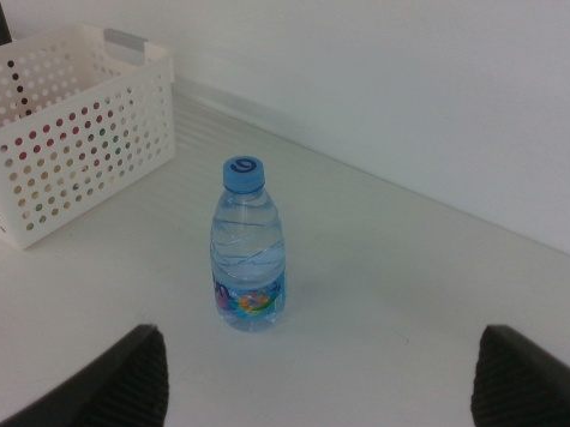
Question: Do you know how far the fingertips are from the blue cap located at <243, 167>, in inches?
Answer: Around 12.0 inches

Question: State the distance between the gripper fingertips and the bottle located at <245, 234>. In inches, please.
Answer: Around 11.9 inches

